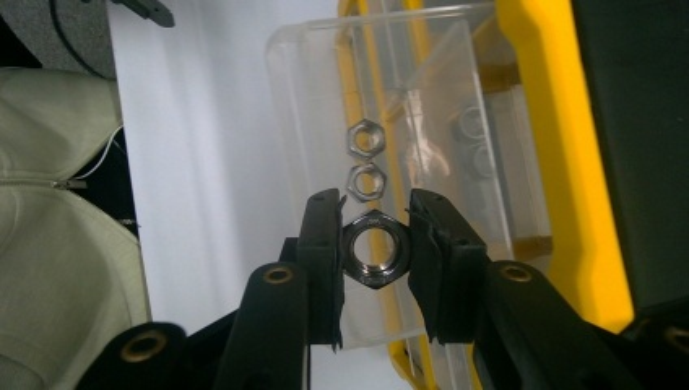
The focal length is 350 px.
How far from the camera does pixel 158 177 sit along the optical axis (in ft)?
1.280

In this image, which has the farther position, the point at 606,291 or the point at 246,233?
the point at 246,233

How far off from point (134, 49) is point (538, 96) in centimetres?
42.7

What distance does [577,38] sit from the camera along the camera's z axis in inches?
4.72

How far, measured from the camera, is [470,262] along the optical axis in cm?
7.6

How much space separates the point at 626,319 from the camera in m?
0.118

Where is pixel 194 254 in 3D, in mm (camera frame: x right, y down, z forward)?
(-166, 66, 391)

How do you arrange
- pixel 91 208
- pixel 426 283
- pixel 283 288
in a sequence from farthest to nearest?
1. pixel 91 208
2. pixel 426 283
3. pixel 283 288

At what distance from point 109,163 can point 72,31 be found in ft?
2.924

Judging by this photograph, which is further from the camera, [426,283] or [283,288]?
[426,283]

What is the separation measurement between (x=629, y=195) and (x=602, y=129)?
0.024 m

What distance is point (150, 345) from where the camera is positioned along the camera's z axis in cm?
5.9

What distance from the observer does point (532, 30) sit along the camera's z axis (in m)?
0.123

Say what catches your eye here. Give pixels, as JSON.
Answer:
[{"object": "nut", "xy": [371, 247]}]

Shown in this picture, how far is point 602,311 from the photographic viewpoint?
0.117 meters

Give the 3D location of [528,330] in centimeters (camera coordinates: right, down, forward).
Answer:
(3.0, 2.2, 5.6)

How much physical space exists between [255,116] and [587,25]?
0.349 meters

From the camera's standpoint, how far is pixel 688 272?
121 millimetres
